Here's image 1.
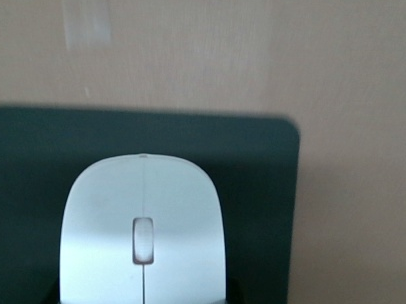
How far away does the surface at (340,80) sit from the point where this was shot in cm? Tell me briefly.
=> The depth is 20 cm.
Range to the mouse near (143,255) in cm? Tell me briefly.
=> I'd say 14 cm.
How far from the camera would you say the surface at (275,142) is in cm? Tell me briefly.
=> The depth is 20 cm.
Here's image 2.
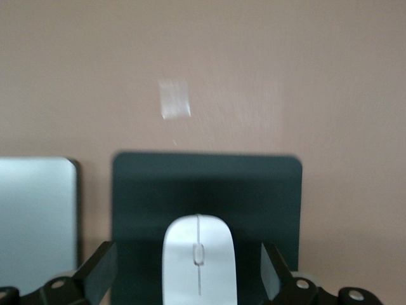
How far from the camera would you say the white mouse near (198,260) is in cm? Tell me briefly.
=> Around 19 cm.
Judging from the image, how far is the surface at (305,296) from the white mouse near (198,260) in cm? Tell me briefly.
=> About 11 cm apart.
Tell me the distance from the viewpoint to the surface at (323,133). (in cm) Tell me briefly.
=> About 20 cm from the camera.
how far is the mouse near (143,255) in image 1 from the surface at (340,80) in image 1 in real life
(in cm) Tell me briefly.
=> approx 13 cm
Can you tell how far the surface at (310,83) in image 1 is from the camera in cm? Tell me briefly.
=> The camera is 20 cm from the surface at (310,83) in image 1.
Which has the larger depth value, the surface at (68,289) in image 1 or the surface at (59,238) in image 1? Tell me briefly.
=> The surface at (59,238) in image 1.
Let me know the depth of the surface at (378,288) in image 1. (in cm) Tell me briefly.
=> That's 21 cm.
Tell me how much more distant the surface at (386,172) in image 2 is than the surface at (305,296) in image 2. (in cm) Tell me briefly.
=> 11 cm, approximately.
